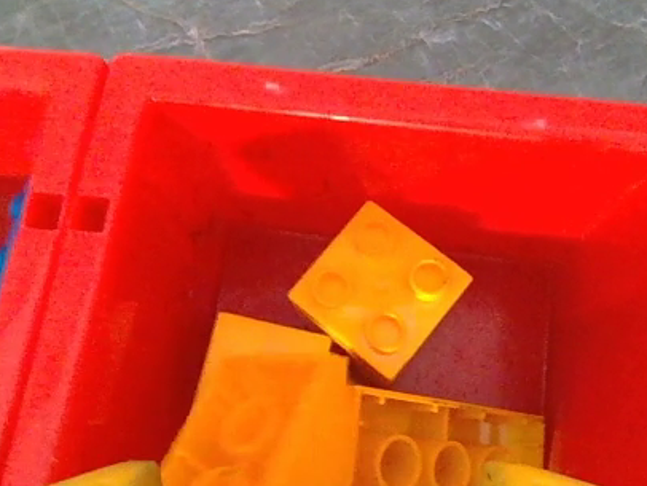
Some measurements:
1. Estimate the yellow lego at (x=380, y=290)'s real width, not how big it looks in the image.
3.1cm
